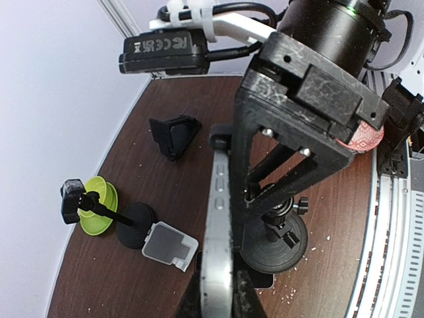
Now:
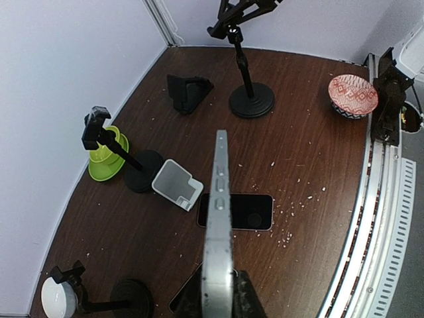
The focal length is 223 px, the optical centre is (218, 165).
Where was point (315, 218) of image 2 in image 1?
[319, 270]
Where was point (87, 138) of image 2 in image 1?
[65, 211]
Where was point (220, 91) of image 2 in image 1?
[209, 130]
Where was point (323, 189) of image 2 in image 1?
[328, 238]
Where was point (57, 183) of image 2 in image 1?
[51, 236]
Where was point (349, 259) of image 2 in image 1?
[357, 308]
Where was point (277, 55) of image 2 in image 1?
hidden
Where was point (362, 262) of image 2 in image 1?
[371, 310]
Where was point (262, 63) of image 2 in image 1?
hidden
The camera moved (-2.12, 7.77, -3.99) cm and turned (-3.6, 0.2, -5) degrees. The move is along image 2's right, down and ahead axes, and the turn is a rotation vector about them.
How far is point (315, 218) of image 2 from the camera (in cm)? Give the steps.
In image 1: (319, 270)
Lens distortion: too large to triangulate
Depth by eye: about 38.1 cm
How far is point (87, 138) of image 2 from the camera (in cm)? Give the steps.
In image 1: (65, 211)
Lens distortion: too large to triangulate
Depth by eye: about 32.7 cm
